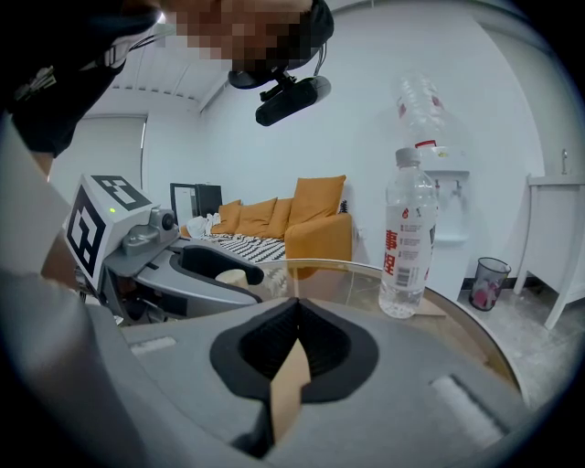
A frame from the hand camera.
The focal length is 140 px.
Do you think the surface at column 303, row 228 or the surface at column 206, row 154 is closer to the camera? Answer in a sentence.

Looking at the surface at column 303, row 228 and the surface at column 206, row 154, the camera sits closer to the surface at column 303, row 228.

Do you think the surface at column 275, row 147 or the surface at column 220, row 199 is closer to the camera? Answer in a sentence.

Looking at the surface at column 275, row 147 and the surface at column 220, row 199, the camera sits closer to the surface at column 275, row 147.

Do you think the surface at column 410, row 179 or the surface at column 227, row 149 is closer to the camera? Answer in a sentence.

Looking at the surface at column 410, row 179 and the surface at column 227, row 149, the camera sits closer to the surface at column 410, row 179.

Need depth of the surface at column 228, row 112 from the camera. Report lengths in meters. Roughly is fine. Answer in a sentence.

From where the picture was taken, the surface at column 228, row 112 is about 1.7 metres away.

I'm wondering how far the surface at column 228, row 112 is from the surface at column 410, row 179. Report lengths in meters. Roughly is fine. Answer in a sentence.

The distance from the surface at column 410, row 179 to the surface at column 228, row 112 is 2.7 metres.

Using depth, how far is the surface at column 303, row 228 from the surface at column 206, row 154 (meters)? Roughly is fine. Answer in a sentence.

Measured point to point, the surface at column 303, row 228 and the surface at column 206, row 154 are 2.9 metres apart.

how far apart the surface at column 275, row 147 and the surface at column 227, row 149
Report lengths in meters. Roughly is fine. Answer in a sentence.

The actual distance between the surface at column 275, row 147 and the surface at column 227, row 149 is close to 1.0 metres.

